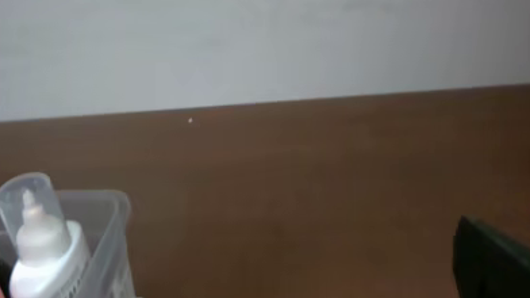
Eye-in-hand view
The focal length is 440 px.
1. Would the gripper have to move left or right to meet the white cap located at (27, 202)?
Left
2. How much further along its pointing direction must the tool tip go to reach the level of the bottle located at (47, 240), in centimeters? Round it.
Roughly 12 centimeters
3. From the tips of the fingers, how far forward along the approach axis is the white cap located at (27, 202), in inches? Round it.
Roughly 5 inches
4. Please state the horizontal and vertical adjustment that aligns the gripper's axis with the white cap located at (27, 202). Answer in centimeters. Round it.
Left by 10 centimeters and down by 9 centimeters
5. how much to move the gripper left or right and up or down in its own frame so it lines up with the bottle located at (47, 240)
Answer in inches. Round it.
Left by 4 inches and down by 4 inches
